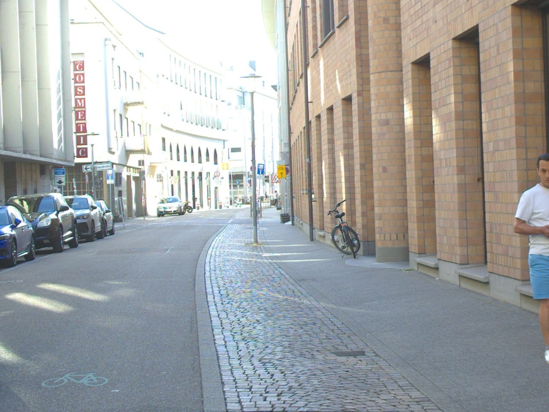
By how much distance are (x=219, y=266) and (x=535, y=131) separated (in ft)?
36.8

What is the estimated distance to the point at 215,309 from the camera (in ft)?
49.8

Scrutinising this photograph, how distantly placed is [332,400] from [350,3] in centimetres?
1909

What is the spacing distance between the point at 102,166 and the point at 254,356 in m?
47.2

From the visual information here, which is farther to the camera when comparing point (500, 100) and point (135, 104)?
point (135, 104)

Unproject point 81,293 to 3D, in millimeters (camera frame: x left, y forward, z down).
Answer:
(2869, 17505, 1295)

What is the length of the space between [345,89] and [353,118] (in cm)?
127

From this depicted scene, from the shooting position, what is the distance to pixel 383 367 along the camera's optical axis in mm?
10325

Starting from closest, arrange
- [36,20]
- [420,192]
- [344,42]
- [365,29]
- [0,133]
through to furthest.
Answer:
[420,192] → [365,29] → [344,42] → [0,133] → [36,20]

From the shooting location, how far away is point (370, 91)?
80.5 ft

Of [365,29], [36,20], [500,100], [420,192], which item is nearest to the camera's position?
[500,100]

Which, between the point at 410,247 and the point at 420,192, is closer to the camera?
the point at 420,192

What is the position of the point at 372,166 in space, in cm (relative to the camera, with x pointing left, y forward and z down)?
(-205, 2457, -82)

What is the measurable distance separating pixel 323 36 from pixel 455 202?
16.3 metres

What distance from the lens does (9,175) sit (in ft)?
142

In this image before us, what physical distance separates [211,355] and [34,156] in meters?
34.4

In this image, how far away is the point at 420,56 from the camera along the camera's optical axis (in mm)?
19373

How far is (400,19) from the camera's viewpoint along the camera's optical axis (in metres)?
21.8

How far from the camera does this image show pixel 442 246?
19.4 m

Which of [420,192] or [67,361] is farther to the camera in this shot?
[420,192]

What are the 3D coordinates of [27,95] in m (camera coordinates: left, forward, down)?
(9.18, 43.77, -4.08)

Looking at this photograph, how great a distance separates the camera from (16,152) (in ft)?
133

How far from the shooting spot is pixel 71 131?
5543cm
